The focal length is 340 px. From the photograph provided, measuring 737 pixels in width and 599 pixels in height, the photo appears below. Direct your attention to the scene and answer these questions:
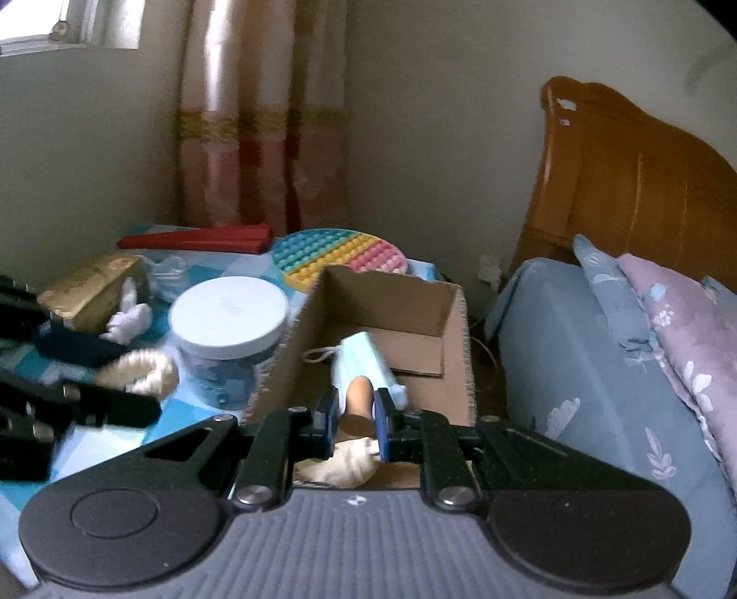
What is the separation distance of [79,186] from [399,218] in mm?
1011

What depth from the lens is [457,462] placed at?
0.07m

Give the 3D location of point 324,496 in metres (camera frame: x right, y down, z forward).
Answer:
(-0.006, 0.033, 0.056)

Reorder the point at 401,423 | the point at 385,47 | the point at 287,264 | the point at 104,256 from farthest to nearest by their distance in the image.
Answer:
the point at 385,47
the point at 287,264
the point at 104,256
the point at 401,423

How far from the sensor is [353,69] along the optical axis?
919 millimetres

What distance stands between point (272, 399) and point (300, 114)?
2.407 feet

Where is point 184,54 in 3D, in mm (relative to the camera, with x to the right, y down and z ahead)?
(-376, -571, 510)

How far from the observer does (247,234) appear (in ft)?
1.67

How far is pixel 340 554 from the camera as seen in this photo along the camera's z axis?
0.138ft

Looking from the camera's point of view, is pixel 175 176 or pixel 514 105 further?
pixel 514 105

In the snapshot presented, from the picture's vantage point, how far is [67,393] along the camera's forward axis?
81mm

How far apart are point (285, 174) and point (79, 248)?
0.47 meters

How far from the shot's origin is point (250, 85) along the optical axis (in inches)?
21.30

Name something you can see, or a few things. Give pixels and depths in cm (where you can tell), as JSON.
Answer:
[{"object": "checkered table", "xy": [115, 443], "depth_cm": 21.5}, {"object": "cardboard box", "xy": [454, 323]}]

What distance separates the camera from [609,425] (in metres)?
0.44

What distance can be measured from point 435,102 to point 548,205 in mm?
491

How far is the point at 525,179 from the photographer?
1.01 meters

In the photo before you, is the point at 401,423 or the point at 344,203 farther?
the point at 344,203
